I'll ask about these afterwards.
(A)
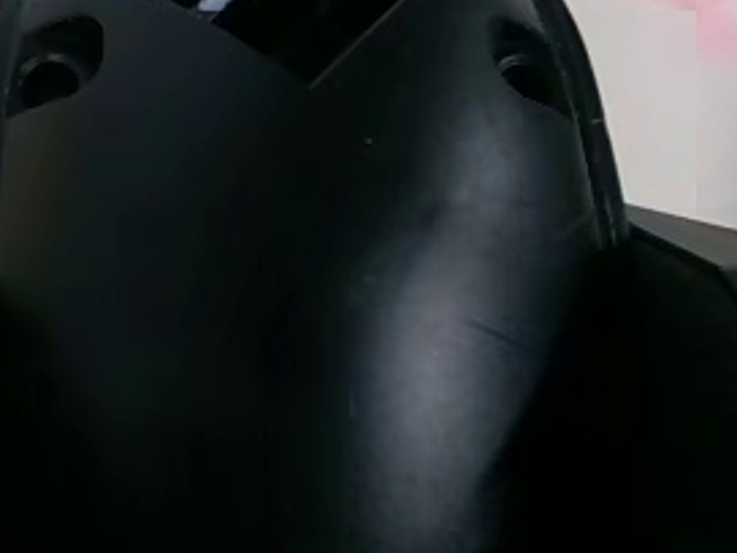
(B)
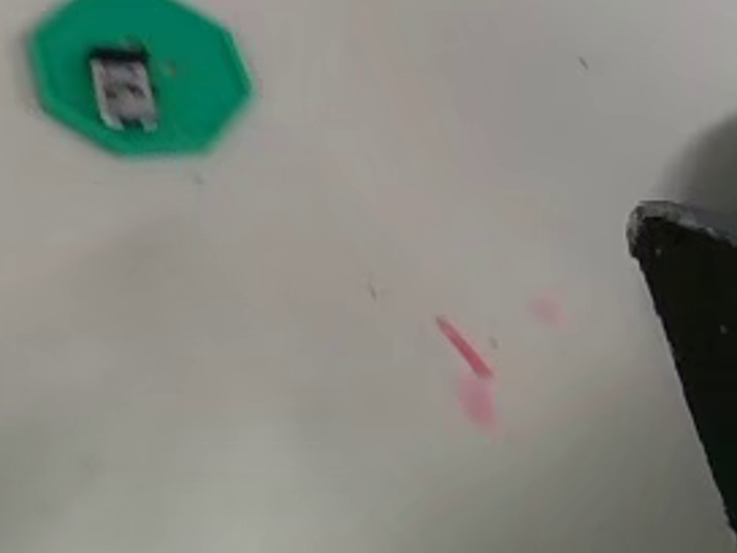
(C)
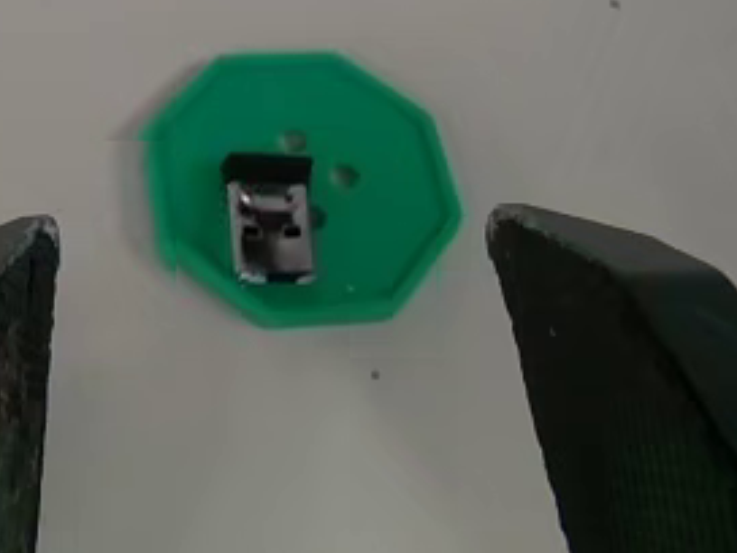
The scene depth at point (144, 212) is 6.2in.
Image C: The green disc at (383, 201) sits 6.5in from the camera.
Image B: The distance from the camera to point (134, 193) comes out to 8.0in.
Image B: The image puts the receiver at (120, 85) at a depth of 8.3in.
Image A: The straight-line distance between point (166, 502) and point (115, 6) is 1.7in.
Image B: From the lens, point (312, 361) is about 7.7in away.
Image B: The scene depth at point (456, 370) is 8.1in.
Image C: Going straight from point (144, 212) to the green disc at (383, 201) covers 1.4in.
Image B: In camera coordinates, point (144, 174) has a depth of 8.1in.
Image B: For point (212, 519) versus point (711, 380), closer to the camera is point (711, 380).
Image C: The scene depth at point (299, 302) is 6.0in.
